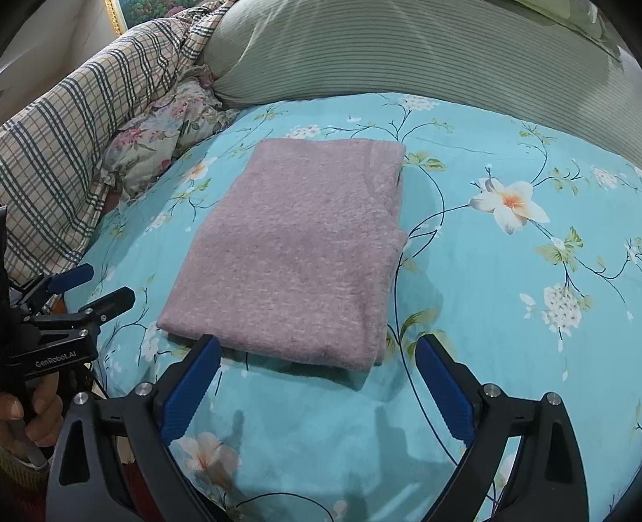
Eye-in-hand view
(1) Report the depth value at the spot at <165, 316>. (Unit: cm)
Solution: 23.4cm, roughly.
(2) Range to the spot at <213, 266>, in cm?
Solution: Estimated at 25.0cm.
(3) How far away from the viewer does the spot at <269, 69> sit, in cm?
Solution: It's roughly 53.5cm from the lens.
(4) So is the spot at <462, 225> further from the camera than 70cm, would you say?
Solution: No.
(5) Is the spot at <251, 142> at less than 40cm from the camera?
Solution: No.
